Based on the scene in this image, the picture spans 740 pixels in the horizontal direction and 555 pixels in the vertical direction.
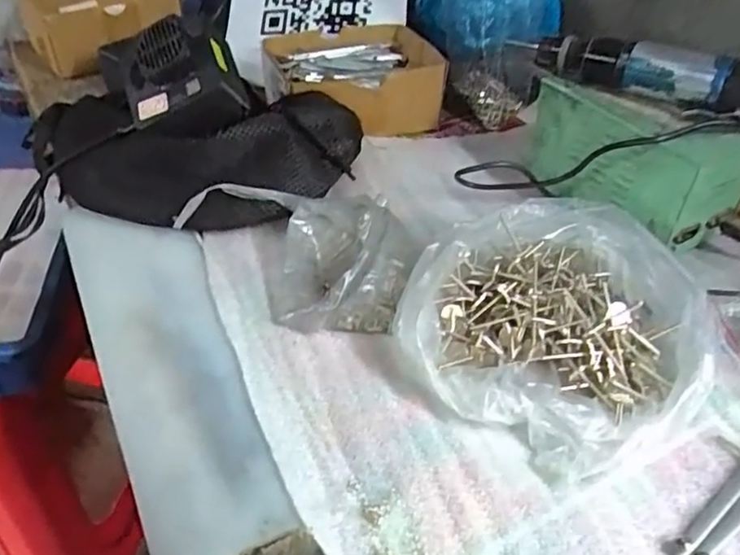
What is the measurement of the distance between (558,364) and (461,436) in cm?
8.1

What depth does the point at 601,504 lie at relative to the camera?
34.3cm

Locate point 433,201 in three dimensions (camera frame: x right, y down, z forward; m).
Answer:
(0.056, -0.068, 0.564)

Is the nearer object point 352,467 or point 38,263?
point 352,467

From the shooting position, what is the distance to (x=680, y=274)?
1.343ft

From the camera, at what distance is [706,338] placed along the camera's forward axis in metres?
0.378

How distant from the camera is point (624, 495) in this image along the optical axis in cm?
34.9

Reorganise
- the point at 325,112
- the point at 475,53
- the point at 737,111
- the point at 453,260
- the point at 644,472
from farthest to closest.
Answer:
1. the point at 475,53
2. the point at 325,112
3. the point at 737,111
4. the point at 453,260
5. the point at 644,472

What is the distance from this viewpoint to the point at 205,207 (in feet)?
1.602

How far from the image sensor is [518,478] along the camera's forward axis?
0.352 meters

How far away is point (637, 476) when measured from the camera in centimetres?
35.9

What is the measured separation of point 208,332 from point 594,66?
1.228 ft

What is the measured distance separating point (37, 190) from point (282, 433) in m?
0.344

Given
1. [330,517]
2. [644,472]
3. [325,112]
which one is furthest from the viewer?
[325,112]

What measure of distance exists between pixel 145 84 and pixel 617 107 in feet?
1.207

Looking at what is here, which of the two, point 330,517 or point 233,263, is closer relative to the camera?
point 330,517

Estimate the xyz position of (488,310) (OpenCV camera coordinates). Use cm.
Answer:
(8.0, 2.2, 43.0)

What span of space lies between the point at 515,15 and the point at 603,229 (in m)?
0.339

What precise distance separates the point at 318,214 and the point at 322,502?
224 millimetres

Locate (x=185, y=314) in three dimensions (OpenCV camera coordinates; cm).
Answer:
(-12.5, 2.5, 43.1)

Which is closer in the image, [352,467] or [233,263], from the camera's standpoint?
[352,467]

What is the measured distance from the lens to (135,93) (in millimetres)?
485

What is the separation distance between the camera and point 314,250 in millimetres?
486
